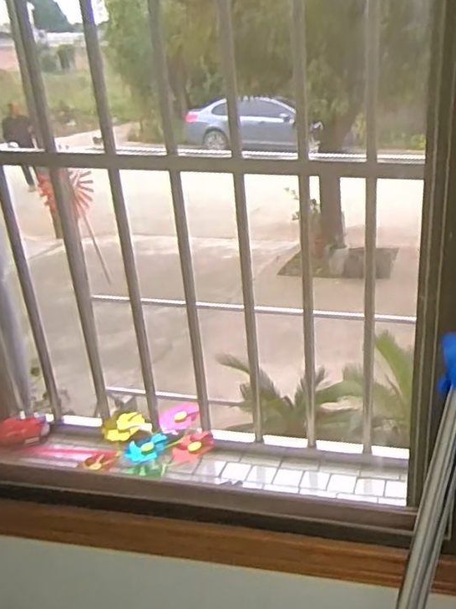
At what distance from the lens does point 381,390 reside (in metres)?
2.242

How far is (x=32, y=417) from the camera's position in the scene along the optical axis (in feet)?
4.738

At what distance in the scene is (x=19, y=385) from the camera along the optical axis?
1504 mm

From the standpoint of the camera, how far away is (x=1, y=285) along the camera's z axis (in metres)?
1.377

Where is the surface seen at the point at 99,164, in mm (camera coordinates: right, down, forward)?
(-214, -260, 1145)

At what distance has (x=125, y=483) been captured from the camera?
1140 millimetres

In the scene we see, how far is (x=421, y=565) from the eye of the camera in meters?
0.437

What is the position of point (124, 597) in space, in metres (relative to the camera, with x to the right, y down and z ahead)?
(-0.244, 0.776, 1.574)

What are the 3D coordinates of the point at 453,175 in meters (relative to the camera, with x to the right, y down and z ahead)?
(0.309, -0.175, 0.714)

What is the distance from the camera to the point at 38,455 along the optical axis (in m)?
1.379

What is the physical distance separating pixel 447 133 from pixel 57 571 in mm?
1387

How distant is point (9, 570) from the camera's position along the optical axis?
1481mm

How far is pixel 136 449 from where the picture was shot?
1336 mm
